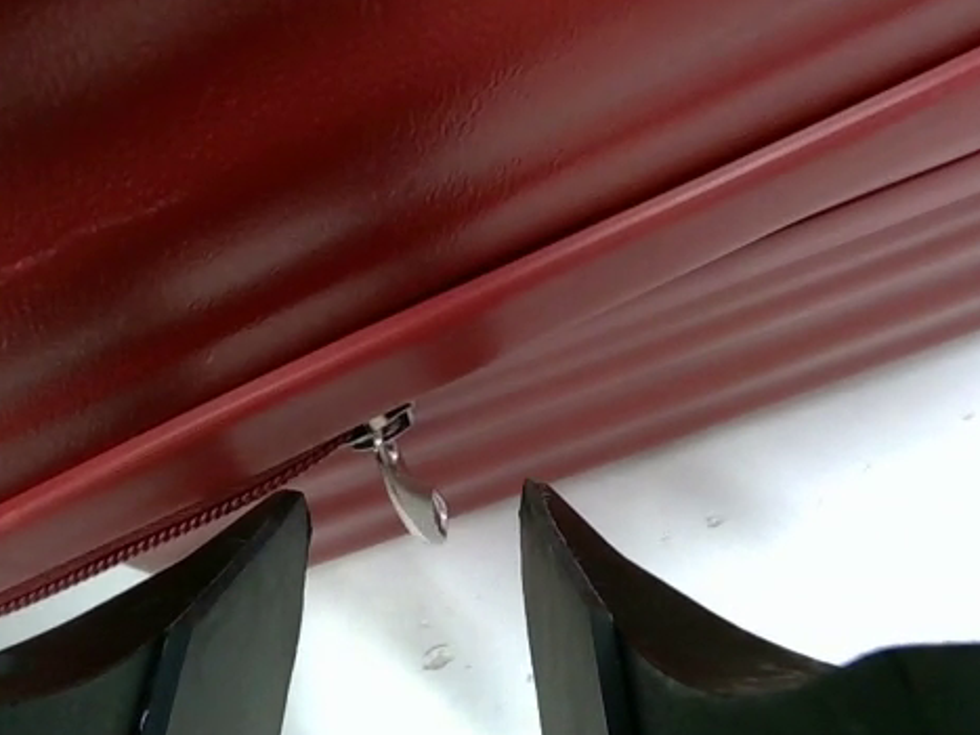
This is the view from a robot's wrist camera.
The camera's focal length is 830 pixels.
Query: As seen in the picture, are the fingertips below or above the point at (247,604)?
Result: above
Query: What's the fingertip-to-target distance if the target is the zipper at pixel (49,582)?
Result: 61 millimeters
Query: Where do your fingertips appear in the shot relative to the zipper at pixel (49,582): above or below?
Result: above
